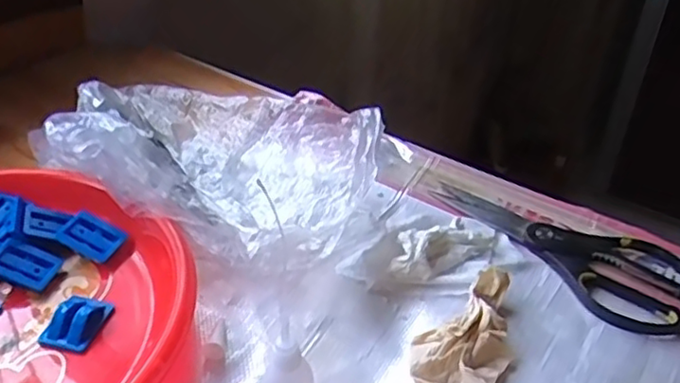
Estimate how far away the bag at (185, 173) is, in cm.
52.2
